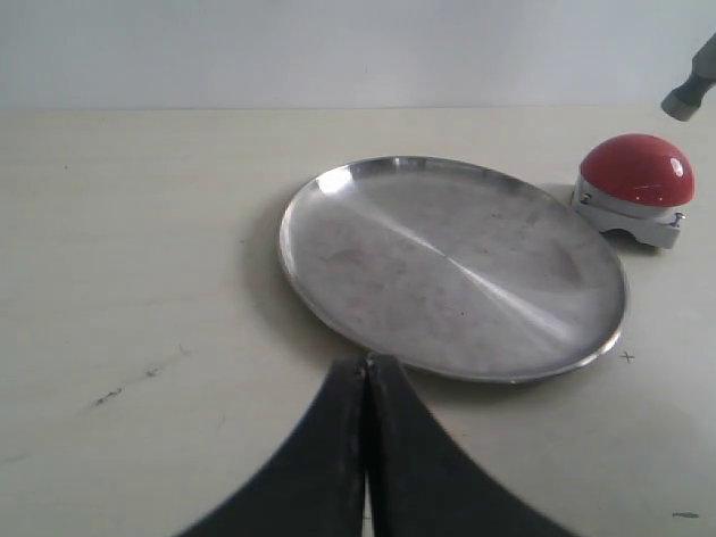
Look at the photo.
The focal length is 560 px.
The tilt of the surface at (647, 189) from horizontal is 61°.
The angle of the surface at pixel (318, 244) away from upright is 84°.
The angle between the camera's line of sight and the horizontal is 40°.
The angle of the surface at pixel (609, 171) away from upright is 28°.
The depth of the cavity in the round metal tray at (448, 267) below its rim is 1.4 cm.
